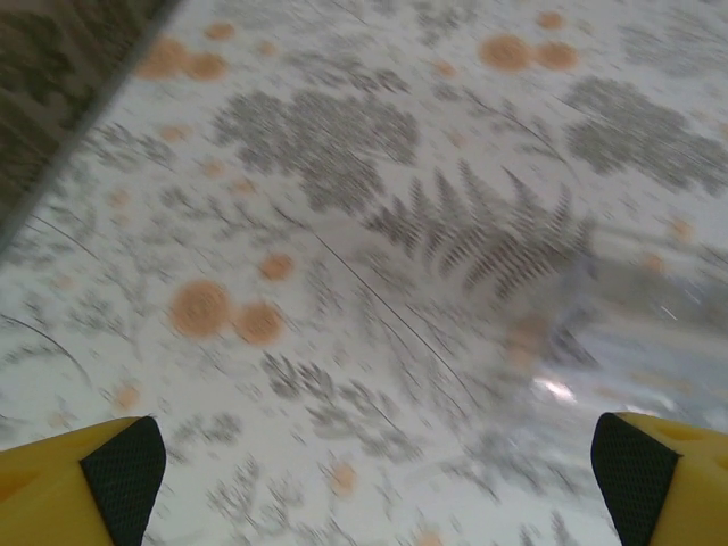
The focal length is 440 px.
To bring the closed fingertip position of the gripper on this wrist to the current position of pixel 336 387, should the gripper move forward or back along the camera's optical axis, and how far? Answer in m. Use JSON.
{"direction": "forward", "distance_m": 0.172}

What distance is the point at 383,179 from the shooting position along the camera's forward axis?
0.32 m

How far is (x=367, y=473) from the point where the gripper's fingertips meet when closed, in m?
0.17

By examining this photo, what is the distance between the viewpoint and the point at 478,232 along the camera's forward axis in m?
0.30

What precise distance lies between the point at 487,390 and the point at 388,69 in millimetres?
254

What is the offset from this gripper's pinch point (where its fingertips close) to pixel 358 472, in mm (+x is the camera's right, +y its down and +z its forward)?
(-7, 78, 156)

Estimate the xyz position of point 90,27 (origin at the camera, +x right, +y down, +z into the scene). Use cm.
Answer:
(-23.6, -21.0, 37.4)

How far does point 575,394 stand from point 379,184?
0.605 feet

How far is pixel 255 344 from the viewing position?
27.6cm

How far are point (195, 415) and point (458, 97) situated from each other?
0.29m

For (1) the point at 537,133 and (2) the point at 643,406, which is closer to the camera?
(2) the point at 643,406

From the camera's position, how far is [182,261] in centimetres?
29.6

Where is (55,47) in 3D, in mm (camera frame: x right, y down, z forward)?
(-250, -181, 350)

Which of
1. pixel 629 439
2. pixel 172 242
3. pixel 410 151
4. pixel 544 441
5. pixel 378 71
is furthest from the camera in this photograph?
pixel 378 71

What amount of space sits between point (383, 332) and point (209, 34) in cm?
29.1

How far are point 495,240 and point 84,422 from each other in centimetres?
28.0

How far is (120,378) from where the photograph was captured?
270 millimetres

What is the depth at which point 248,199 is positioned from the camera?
312mm

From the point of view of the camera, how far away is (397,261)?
0.963ft

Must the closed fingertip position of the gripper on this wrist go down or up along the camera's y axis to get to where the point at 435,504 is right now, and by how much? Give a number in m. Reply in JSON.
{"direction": "down", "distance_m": 0.093}

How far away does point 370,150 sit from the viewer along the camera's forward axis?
1.064 feet

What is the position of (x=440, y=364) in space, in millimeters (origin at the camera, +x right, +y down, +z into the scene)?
(44, 55, 270)

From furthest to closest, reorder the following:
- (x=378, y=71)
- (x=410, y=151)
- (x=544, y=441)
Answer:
(x=378, y=71) → (x=410, y=151) → (x=544, y=441)

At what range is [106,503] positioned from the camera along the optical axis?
3.01 inches

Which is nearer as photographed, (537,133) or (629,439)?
(629,439)

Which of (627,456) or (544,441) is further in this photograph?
(544,441)

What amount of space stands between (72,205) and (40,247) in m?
0.04
